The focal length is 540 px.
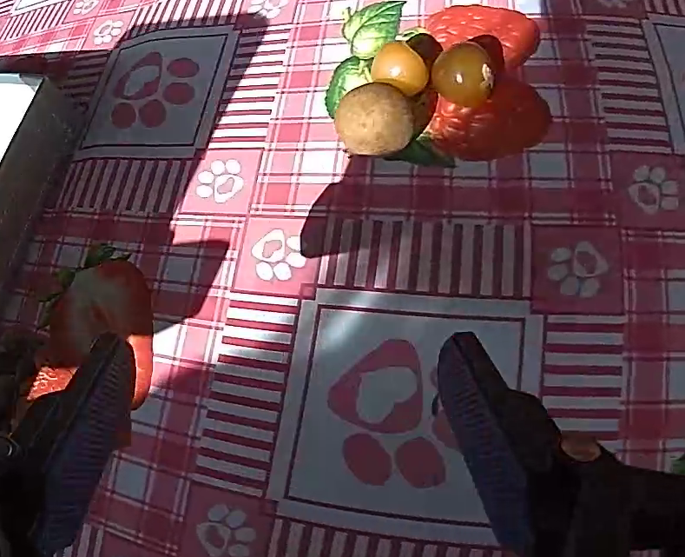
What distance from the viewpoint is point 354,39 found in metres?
0.202

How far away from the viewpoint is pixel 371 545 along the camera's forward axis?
0.466ft

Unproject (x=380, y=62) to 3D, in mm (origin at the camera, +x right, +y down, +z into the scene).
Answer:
(14, -74, 174)

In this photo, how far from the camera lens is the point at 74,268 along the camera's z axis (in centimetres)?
19.6

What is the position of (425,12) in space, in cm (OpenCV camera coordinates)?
(3.7, -10.8, 19.9)

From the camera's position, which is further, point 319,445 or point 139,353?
point 139,353

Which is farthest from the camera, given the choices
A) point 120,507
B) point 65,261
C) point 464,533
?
point 65,261

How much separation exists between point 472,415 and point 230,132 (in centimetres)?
14.8

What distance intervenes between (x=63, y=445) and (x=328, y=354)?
0.319 feet

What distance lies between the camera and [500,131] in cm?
17.5

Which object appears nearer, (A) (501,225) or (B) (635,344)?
(B) (635,344)

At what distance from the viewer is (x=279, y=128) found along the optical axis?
19.6cm

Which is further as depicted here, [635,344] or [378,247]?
[378,247]

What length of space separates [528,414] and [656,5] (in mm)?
187

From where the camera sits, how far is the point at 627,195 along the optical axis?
15.7 centimetres

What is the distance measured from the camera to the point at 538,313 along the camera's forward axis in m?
0.153

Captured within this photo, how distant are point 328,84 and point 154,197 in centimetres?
8.1

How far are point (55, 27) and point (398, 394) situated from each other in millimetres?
280

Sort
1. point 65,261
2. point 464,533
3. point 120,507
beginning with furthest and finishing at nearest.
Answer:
point 65,261 → point 120,507 → point 464,533

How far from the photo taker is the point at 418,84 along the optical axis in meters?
0.173

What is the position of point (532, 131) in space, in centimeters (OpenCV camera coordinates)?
(6.7, -4.8, 17.2)

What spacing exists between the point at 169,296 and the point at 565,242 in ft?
0.441

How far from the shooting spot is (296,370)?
164 mm
